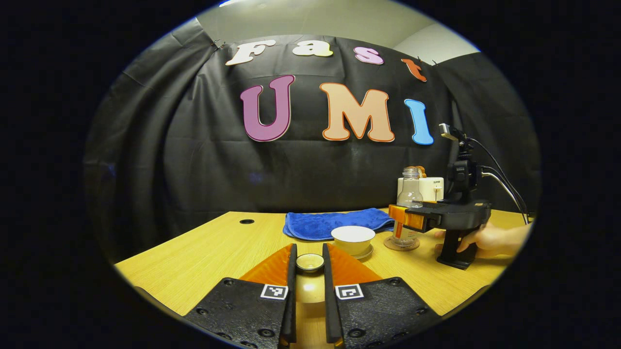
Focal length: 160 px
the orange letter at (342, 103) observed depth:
57.0 centimetres
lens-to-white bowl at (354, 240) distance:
24.0 centimetres
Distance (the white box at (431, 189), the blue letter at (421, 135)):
37.4 centimetres
